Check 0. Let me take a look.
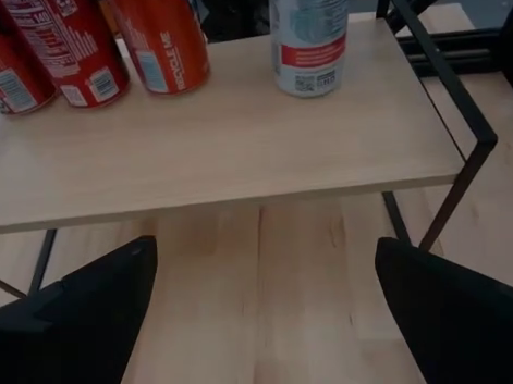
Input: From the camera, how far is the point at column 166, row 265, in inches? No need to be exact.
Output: Around 15 inches
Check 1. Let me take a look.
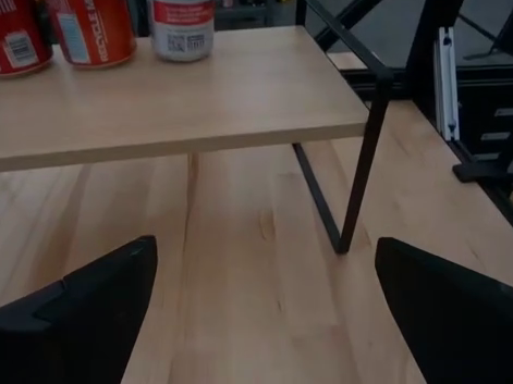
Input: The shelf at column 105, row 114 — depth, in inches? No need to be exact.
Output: Around 10 inches
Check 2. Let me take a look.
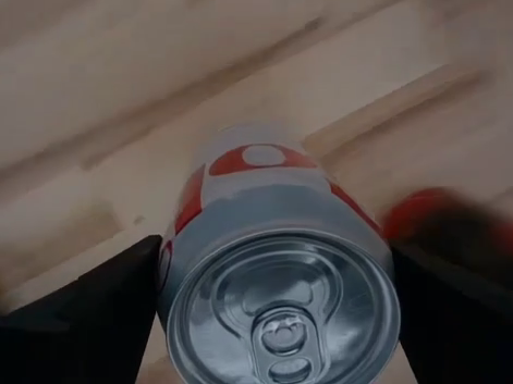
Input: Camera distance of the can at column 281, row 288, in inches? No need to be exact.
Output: Around 3 inches
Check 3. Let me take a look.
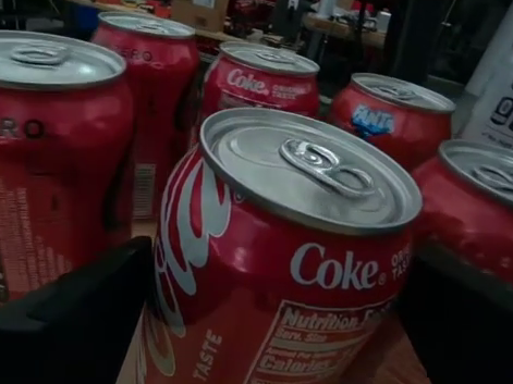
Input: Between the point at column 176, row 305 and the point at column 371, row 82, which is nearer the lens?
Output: The point at column 176, row 305
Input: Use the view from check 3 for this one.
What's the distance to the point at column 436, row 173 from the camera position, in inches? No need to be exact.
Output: Around 4 inches
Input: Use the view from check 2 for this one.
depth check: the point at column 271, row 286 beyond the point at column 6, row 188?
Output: No
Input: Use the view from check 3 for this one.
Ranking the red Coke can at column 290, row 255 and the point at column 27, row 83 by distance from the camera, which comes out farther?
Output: The point at column 27, row 83
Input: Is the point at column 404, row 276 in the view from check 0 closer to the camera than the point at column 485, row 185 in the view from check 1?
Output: Yes
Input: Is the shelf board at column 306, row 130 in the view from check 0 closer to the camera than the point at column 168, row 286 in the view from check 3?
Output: No
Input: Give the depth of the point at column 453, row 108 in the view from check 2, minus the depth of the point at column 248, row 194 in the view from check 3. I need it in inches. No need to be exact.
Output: 5 inches
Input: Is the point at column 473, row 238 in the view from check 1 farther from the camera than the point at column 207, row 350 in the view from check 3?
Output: Yes
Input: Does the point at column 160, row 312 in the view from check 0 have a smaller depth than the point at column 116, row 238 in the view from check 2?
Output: No
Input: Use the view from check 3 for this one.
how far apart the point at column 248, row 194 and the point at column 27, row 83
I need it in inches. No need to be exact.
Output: Around 3 inches
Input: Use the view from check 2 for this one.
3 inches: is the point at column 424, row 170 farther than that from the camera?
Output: Yes
